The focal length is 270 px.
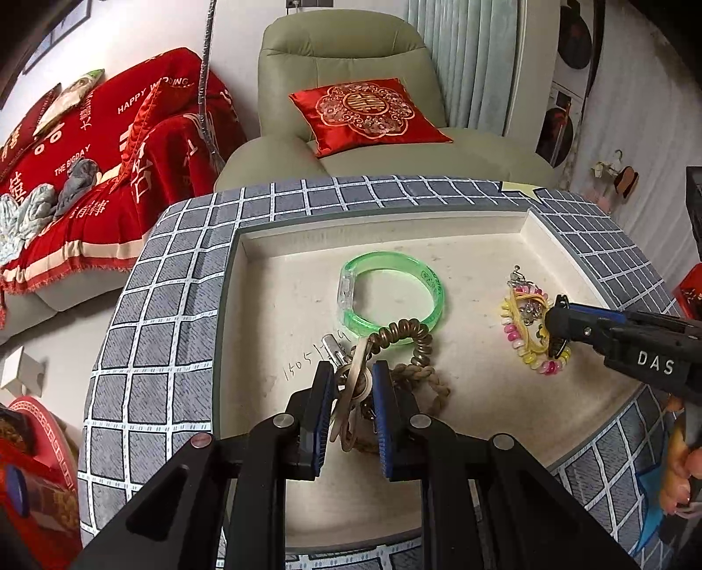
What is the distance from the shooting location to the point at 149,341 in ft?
0.534

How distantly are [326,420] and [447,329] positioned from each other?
4.50 inches

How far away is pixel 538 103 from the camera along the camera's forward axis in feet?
2.518

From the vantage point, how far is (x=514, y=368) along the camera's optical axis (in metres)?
0.154

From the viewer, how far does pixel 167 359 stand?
6.20 inches

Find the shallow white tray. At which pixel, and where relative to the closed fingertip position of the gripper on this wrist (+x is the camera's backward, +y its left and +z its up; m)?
(386, 228), offset (-0.093, -0.028, 0.095)

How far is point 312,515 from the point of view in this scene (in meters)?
0.103

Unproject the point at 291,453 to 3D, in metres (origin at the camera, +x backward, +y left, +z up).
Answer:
(-0.071, 0.019, -0.046)

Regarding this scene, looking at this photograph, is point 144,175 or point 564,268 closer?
point 564,268

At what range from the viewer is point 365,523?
0.101m

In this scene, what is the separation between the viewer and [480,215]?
0.232 meters

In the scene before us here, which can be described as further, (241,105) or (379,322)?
(241,105)

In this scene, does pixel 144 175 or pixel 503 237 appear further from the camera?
pixel 144 175

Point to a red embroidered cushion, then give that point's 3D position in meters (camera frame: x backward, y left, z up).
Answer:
(367, 114), at (-0.666, -0.038, 0.549)

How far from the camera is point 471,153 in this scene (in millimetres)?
651

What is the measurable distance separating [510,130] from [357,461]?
130.0cm

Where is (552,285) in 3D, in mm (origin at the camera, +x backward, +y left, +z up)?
(-208, -189, 14)

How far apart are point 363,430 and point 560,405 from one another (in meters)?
0.135

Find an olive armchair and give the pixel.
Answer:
(342, 57)

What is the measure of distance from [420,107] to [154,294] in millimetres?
1144

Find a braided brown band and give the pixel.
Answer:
(432, 382)

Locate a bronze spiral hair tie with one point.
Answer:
(406, 336)

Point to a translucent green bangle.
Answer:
(391, 292)
